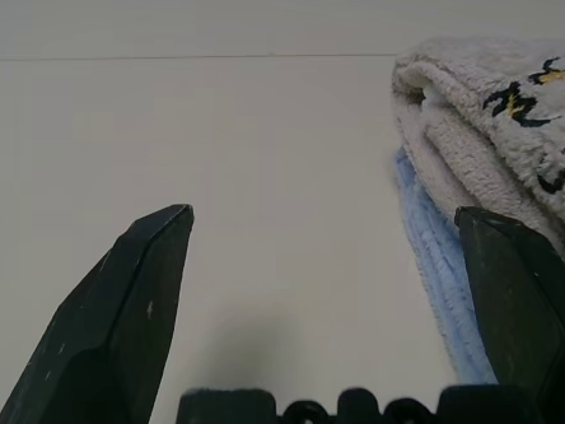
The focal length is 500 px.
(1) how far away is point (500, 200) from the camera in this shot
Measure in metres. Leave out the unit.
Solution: 0.133
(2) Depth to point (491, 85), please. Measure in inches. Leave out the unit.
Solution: 5.6
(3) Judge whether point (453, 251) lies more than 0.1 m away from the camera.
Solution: Yep.
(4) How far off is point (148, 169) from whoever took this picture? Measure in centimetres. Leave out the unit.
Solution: 25.0
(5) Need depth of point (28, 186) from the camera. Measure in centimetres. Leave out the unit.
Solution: 24.0
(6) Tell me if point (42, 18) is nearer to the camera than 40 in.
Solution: Yep.
